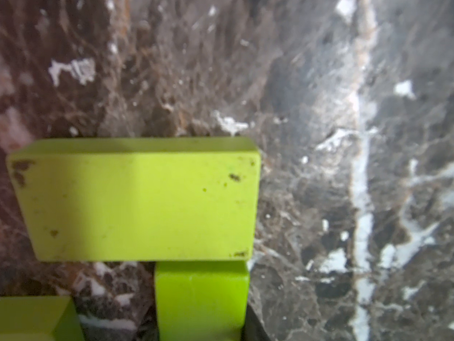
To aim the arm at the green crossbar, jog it 1.6 centimeters left and 5.7 centimeters up.
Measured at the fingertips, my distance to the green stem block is 1.7 centimeters.
